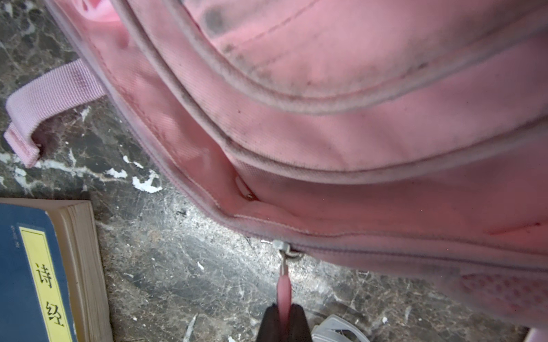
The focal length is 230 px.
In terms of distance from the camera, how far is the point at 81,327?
0.510 feet

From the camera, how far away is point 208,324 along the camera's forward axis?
159 millimetres

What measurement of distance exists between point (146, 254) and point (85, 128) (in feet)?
0.286

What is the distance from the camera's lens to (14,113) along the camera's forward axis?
157 mm

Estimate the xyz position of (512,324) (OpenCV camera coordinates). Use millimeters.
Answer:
(131, 79, 118)

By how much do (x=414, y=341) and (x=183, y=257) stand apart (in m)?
0.153

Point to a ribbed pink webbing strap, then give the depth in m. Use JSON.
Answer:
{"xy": [50, 97], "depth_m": 0.152}

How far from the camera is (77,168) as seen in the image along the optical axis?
0.162m

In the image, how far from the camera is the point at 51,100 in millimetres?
153

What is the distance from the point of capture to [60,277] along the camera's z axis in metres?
0.152

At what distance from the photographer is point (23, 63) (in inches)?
6.23

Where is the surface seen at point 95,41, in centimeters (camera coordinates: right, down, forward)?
(-9.0, -6.1, 12.4)

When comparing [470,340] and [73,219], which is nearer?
[470,340]

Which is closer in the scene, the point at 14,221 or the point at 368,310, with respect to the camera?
the point at 368,310

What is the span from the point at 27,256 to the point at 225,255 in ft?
0.468

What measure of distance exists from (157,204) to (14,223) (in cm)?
10.2

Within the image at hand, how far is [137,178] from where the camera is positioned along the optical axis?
0.154 meters
